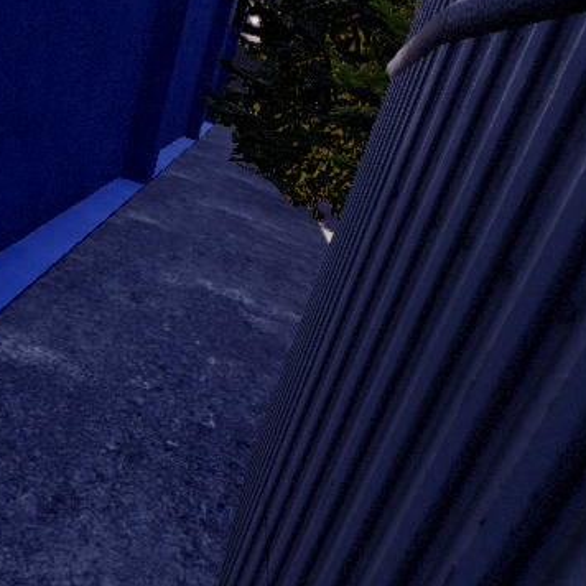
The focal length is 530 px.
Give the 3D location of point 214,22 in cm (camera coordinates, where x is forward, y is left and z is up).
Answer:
(1849, 274, 946)

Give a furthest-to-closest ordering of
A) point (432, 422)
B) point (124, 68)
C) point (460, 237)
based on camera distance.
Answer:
point (124, 68) > point (460, 237) > point (432, 422)

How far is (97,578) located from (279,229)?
351 inches

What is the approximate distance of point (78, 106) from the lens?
665 centimetres

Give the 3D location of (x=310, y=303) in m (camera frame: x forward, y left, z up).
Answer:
(3.17, -0.10, -0.07)

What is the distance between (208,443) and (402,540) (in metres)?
3.06

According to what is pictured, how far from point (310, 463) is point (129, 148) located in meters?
9.78

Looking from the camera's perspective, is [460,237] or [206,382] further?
[206,382]

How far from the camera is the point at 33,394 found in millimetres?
3733

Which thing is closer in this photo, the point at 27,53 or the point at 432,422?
the point at 432,422

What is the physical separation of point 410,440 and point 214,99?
14.0 m

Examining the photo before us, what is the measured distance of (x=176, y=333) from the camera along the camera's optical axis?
209 inches

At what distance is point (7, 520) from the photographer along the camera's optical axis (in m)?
2.74

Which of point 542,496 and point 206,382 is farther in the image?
point 206,382

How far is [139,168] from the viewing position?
10411mm

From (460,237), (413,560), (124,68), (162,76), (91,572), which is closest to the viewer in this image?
(413,560)

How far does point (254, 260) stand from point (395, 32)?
6862mm

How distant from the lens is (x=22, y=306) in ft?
15.7

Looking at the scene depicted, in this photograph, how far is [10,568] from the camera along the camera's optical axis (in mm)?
2517

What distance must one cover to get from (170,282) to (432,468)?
579 centimetres

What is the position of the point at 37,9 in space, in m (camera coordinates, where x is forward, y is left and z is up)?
(4.74, 2.30, 2.54)

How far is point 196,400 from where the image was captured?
170 inches

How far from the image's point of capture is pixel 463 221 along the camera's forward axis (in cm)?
113
